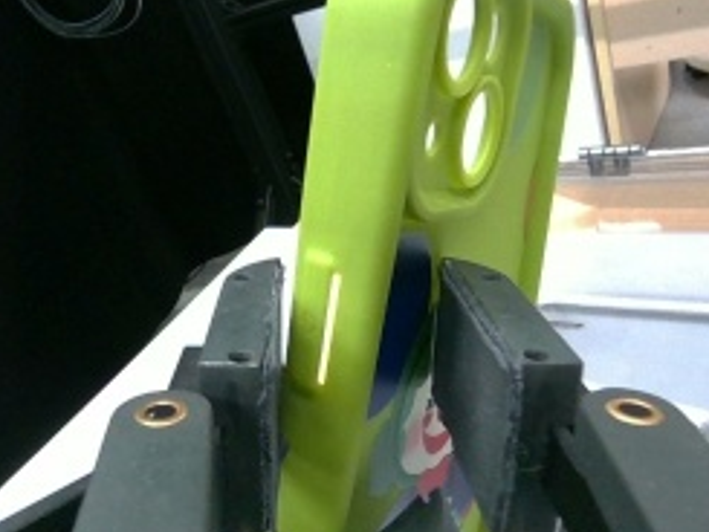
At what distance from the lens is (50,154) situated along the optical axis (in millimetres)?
1296

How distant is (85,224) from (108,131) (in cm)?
22.0

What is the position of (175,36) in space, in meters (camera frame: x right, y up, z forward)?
(-0.435, 0.558, 1.496)

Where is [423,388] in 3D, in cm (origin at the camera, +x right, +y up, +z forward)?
(1.2, -2.1, 10.7)

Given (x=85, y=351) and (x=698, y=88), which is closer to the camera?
(x=85, y=351)

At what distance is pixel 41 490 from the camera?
41.0cm

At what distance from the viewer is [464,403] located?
8.6 cm

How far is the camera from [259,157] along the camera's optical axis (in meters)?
1.616

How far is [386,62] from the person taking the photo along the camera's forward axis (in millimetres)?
68

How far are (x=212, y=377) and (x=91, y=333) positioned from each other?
4.759 feet

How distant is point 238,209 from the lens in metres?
1.691

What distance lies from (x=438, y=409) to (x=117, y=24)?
4.943ft

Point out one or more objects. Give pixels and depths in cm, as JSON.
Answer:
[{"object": "case", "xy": [392, 143], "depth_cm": 7.0}]

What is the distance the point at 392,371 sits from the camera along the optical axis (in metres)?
0.096

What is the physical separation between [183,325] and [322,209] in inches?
18.92

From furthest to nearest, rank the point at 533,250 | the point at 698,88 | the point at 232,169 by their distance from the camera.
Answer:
the point at 698,88
the point at 232,169
the point at 533,250

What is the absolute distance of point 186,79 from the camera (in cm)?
153.3

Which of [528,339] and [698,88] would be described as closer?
[528,339]
